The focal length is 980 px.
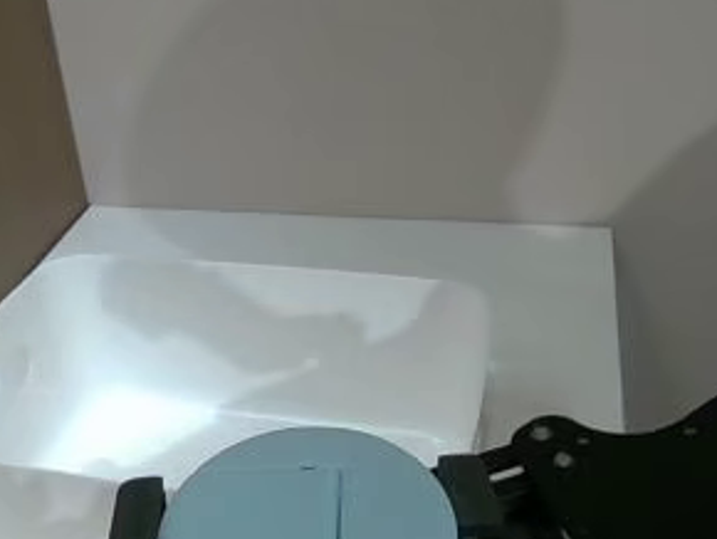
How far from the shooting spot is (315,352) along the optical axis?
652 mm

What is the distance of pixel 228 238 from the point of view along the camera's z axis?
34.92 inches

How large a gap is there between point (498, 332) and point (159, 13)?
1.291ft

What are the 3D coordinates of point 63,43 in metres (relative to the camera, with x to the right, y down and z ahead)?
(-0.270, -0.206, 0.856)

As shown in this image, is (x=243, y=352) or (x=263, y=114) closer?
(x=243, y=352)

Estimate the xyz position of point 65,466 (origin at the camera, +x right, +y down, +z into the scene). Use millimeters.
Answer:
(-194, 130, 641)

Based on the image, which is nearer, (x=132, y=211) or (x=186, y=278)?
(x=186, y=278)

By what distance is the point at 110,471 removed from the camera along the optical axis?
0.639 m

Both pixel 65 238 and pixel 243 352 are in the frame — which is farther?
pixel 65 238

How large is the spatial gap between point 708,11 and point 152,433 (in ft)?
1.699

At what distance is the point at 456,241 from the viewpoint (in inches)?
34.18

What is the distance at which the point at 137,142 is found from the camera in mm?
897

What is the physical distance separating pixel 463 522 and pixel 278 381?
495 mm

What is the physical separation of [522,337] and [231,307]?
23.7 centimetres

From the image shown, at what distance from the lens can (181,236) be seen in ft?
2.930

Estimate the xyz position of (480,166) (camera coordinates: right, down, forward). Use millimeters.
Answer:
(105, -90, 855)

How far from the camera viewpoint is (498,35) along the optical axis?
78.9 cm

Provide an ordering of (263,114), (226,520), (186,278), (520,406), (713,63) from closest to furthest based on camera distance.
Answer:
(226,520) → (186,278) → (520,406) → (713,63) → (263,114)

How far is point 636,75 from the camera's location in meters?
0.790

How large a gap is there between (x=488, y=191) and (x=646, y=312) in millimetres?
183

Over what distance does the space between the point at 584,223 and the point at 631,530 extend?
67.5cm

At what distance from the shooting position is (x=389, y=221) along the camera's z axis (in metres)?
0.899

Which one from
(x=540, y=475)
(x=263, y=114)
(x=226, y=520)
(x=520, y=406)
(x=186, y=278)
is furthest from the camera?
(x=263, y=114)
